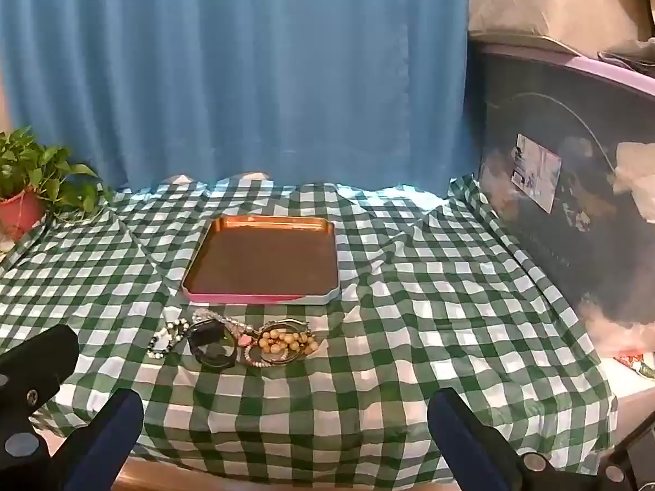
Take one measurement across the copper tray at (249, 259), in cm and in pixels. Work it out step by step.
Real size ≈ 26.0 cm
Opposite edges: (192, 259), (336, 259)
Size in the image = 336 - 192 = 144 px
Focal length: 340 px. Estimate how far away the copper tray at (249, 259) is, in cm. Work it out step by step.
Depth = focal length * real size / size in the image = 340 * 26.0 / 144 = 61.4 cm
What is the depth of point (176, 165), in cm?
85.0
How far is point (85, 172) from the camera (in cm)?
73.5
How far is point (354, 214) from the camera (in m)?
0.726
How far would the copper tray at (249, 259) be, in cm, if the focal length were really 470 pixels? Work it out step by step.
Depth = focal length * real size / size in the image = 470 * 26.0 / 144 = 84.9 cm
